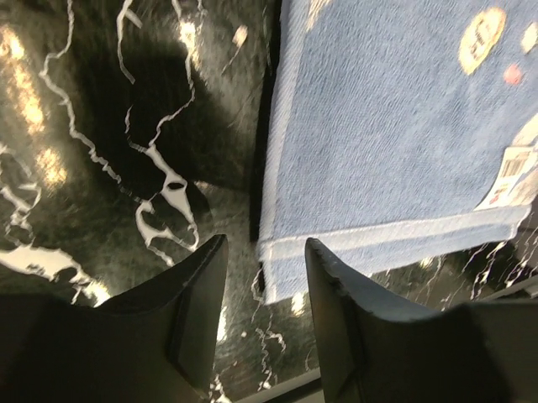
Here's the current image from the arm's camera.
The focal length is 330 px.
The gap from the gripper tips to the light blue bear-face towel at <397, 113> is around 94 mm.
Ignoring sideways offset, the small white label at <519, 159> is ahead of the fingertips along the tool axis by 93 mm.
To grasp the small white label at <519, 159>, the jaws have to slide right.
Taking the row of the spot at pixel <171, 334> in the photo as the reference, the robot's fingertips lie above it.
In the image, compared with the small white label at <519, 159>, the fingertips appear lower.
